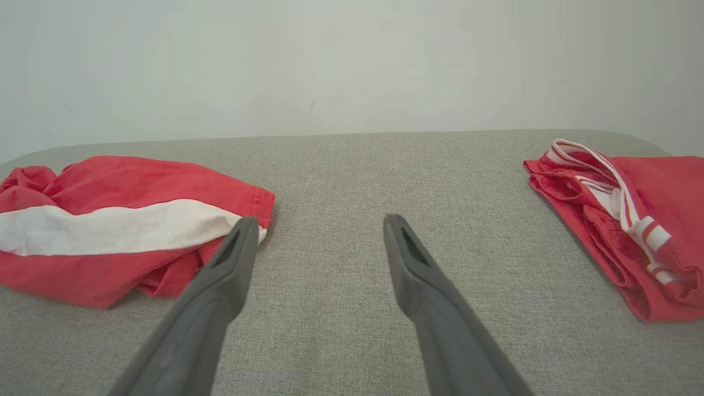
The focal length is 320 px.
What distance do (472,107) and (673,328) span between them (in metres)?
0.506

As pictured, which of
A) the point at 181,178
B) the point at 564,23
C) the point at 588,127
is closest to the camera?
the point at 181,178

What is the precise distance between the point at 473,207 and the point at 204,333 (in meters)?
0.257

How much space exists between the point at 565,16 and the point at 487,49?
123 mm

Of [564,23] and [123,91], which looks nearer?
[564,23]

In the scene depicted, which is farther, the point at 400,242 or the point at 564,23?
the point at 564,23

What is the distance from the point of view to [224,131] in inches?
26.76

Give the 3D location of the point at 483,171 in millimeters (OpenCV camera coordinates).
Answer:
(135, -27, 335)

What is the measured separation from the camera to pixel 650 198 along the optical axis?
0.818 feet

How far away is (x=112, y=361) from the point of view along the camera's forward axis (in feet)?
0.588

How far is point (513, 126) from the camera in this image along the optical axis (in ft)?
2.077

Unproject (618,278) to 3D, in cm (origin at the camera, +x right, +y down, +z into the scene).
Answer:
(17.2, 5.2, 20.5)

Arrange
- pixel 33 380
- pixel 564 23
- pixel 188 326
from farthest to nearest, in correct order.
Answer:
pixel 564 23
pixel 33 380
pixel 188 326

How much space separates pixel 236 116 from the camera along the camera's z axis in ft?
2.169

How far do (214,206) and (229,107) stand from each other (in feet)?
1.604

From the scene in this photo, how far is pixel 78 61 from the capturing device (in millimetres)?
620

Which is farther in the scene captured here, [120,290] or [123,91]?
[123,91]

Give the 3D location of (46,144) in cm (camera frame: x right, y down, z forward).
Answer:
(-76.3, -13.5, 72.3)

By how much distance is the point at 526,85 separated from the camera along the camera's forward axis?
59.5cm

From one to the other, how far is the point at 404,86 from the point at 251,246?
1.887ft

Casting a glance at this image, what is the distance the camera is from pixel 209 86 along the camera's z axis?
2.076ft

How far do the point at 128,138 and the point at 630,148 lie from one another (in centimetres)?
93.1

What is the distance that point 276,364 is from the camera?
0.574 ft
